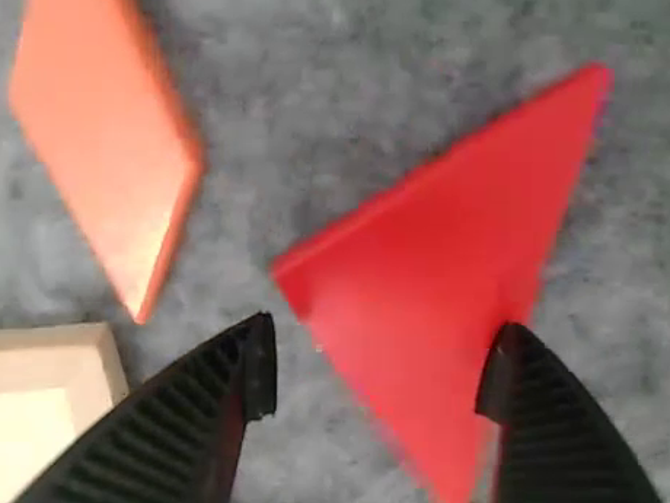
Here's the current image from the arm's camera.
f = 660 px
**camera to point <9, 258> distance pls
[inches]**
5

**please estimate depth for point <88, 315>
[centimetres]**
14

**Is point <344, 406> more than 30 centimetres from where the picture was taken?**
no

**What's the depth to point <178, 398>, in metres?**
0.10

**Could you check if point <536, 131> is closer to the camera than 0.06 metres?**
no

